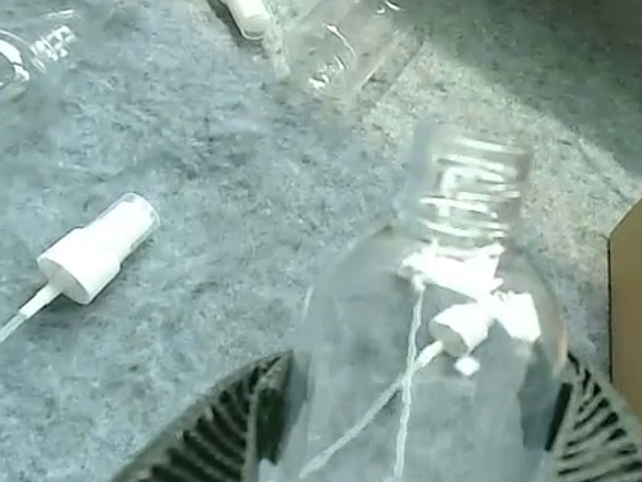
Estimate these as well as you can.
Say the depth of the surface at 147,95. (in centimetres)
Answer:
roughly 31.1 cm
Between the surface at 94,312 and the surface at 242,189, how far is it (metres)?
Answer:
roughly 0.077 m
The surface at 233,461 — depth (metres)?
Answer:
roughly 0.100 m
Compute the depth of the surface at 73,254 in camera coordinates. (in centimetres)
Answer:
roughly 25.1 cm
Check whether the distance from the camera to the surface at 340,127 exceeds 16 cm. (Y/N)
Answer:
Y
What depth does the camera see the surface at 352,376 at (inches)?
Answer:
roughly 4.4 in
